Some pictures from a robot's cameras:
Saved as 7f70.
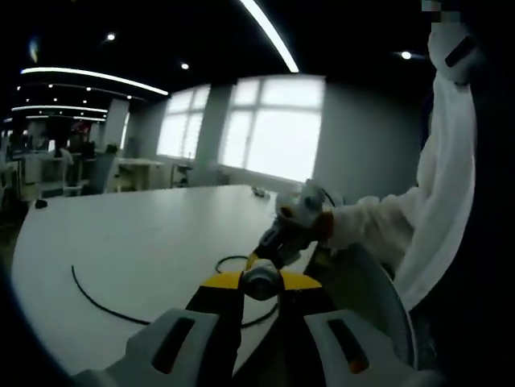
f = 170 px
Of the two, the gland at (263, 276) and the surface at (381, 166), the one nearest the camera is the gland at (263, 276).
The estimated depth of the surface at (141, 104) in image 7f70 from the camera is 421 cm.
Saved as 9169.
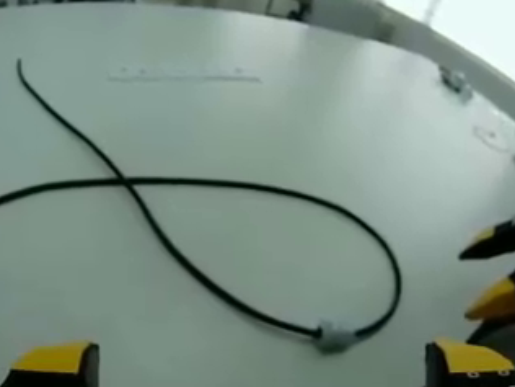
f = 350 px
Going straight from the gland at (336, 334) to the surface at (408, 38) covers 274 cm.
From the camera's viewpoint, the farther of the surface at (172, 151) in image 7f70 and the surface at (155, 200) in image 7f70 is the surface at (172, 151) in image 7f70.
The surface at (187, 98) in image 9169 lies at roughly 52 cm from the camera.
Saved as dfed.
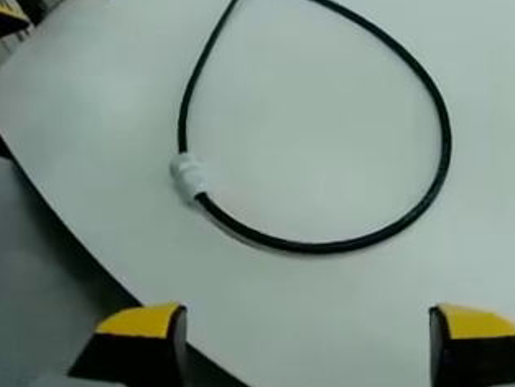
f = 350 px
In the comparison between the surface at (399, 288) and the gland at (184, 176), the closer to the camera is the surface at (399, 288).
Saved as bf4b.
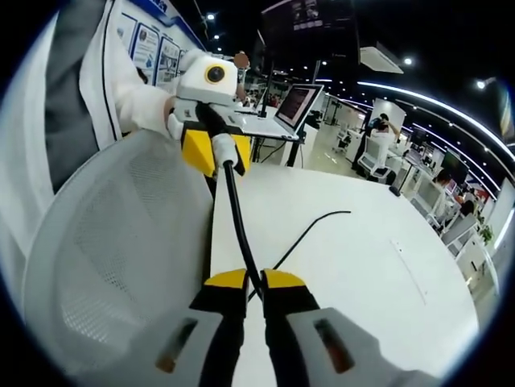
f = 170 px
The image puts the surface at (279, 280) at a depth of 9 cm.
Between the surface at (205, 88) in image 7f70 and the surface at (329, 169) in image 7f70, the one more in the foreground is the surface at (329, 169) in image 7f70.
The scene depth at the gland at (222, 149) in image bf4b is 14 cm.
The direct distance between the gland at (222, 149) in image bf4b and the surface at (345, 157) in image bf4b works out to 488 cm.
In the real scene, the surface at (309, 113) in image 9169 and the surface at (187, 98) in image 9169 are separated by 22 cm, point to point.
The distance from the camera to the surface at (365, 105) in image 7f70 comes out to 186 cm.
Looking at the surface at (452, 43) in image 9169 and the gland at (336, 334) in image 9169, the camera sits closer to the gland at (336, 334) in image 9169.
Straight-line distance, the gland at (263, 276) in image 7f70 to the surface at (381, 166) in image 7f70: 247 cm.
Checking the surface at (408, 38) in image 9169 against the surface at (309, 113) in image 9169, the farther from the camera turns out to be the surface at (408, 38) in image 9169.
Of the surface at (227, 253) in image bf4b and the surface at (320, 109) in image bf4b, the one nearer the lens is the surface at (227, 253) in image bf4b.
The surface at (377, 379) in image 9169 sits 25 cm from the camera.
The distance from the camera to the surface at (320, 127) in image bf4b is 542 cm.
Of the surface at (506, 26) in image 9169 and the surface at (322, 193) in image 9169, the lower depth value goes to the surface at (322, 193) in image 9169.
